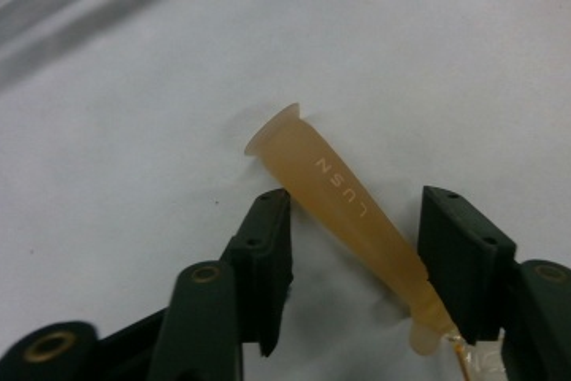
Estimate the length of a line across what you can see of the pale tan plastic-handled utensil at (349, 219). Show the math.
Actual size ≈ 8.0 cm
Edges: (267, 122), (446, 333)
Size in the image = √((446 - 267)² + (333 - 122)²) = 277 px
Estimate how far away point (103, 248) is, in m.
0.11
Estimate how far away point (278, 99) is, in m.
0.11
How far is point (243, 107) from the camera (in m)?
0.11
